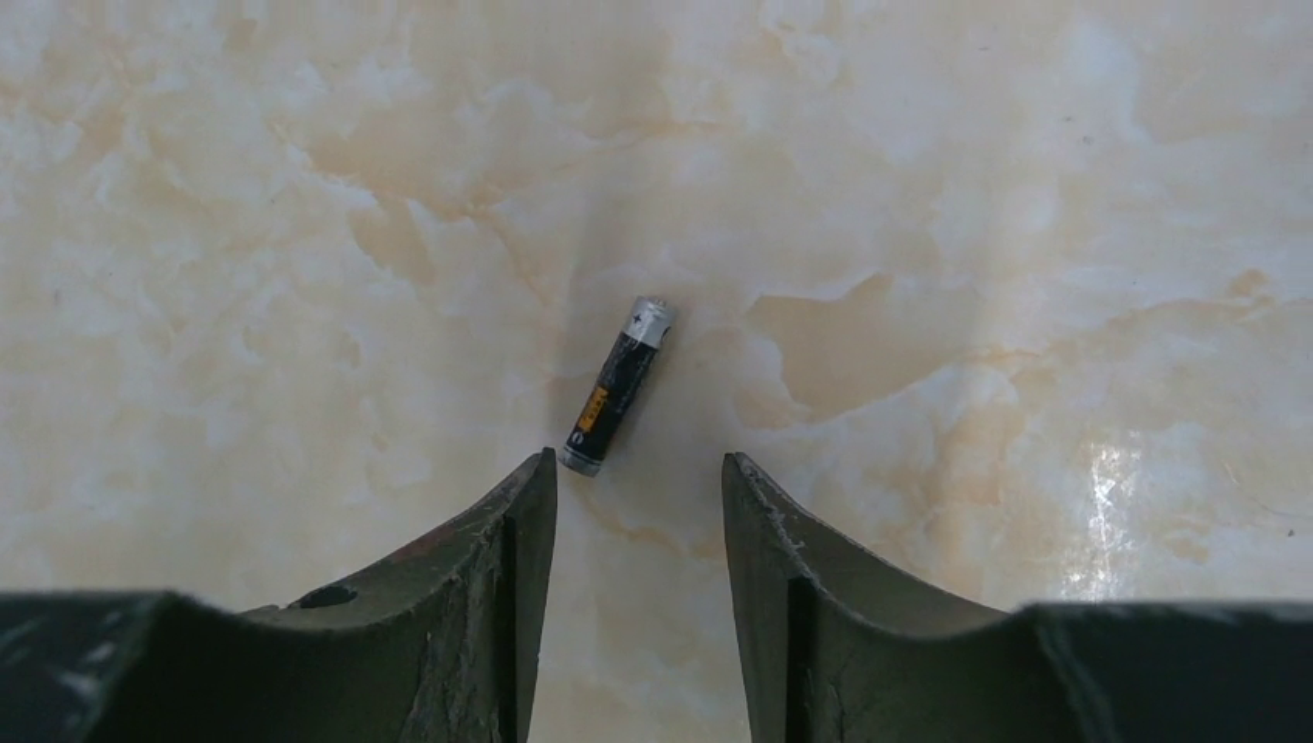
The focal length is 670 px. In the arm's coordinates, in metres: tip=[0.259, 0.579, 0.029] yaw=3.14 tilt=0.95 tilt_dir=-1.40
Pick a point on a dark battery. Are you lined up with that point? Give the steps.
Dark battery: pixel (626, 367)
Spot straight below the gripper: (647, 465)
Offset right in the picture ~ -0.003 m
Offset up in the picture ~ 0.022 m
Picture right, in the arm's axes = (cos(yaw), sin(yaw)) = (cos(3.14), sin(3.14)) = (-1.000, 0.002)
Picture up, in the arm's axes = (-sin(yaw), cos(yaw)) = (-0.002, -1.000)
Move = offset right * picture right + offset up * picture up = -0.003 * (-1.000, 0.002) + 0.022 * (-0.002, -1.000) = (0.003, -0.022) m
Goal = tip + move = (0.259, 0.579) + (0.003, -0.022) = (0.262, 0.557) m
Length of the move = sqrt(0.003**2 + (-0.022)**2) = 0.022 m
Lined up (within 0.02 m)? 0.022 >= 0.02, so no
